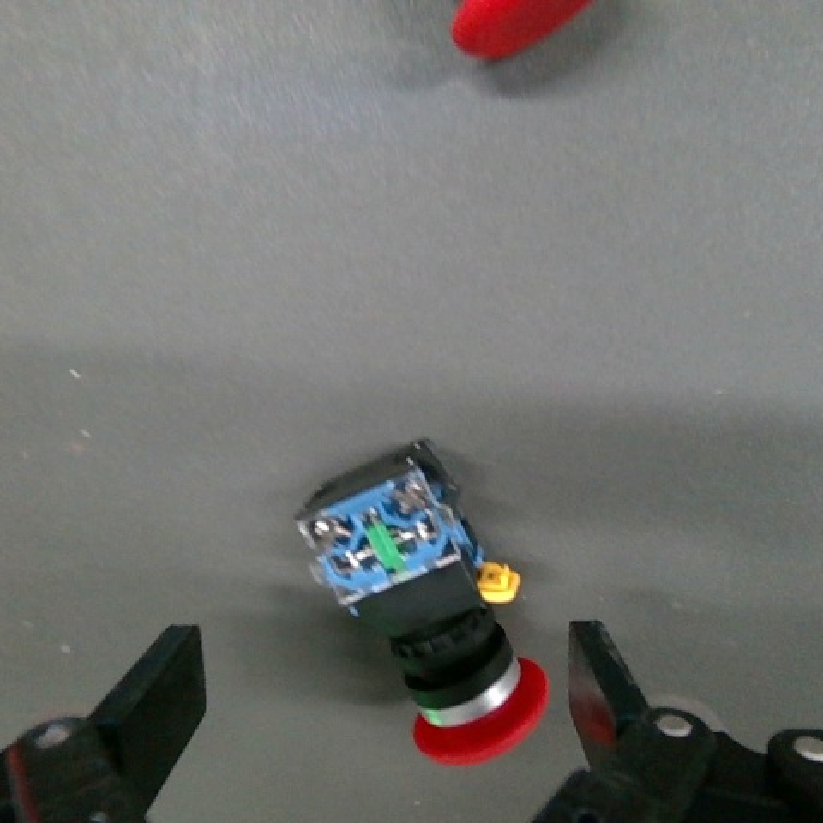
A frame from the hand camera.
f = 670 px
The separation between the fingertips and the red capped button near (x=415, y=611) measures 19 millimeters.
